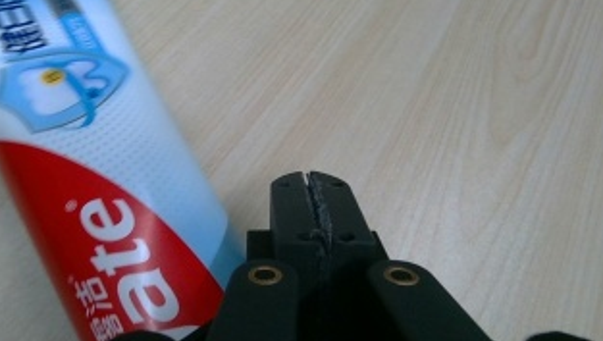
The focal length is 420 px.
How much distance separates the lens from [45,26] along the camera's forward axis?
0.373 ft

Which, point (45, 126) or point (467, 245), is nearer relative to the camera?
point (45, 126)

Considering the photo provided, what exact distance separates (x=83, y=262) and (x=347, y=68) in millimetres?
113

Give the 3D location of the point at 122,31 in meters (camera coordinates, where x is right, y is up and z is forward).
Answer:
(-0.057, 0.044, 0.128)

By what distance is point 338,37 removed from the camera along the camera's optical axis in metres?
0.166

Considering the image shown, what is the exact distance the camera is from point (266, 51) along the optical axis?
154mm

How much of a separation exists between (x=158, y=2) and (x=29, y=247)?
96 millimetres

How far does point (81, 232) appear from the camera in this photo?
0.301 ft

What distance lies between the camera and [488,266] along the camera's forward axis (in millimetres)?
141

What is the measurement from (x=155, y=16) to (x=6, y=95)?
6.4 centimetres

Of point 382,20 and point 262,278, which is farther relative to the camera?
point 382,20

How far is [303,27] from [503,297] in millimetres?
118

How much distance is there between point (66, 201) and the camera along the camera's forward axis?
9.3 cm

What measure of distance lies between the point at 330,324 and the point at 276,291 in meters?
0.019

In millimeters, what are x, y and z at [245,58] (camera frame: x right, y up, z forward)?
(-20, 40, 150)

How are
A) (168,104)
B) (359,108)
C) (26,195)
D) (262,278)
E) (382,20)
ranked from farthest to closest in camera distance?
(382,20)
(359,108)
(168,104)
(26,195)
(262,278)

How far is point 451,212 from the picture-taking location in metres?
0.146

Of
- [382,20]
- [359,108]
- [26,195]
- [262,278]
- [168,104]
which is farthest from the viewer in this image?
[382,20]

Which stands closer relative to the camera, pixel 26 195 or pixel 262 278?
pixel 262 278

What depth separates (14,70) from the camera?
0.103 m

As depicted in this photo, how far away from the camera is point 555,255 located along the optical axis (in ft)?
0.491

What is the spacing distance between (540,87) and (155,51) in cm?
15.7

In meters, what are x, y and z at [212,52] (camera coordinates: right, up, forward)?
(-0.032, 0.042, 0.147)
